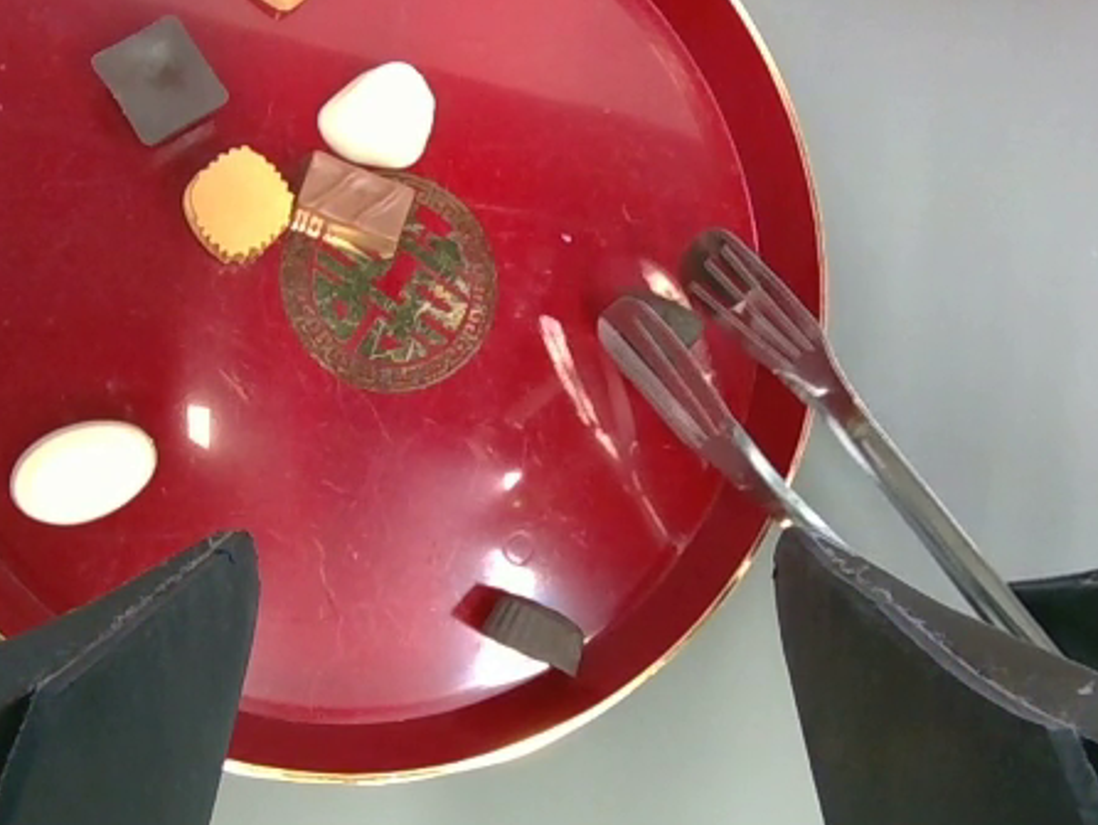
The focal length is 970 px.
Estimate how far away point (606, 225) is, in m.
0.333
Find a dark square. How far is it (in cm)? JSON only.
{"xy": [158, 77], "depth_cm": 26.1}
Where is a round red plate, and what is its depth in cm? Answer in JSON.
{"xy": [422, 434], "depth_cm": 30.9}
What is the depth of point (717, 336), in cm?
34.8
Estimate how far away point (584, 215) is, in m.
0.330
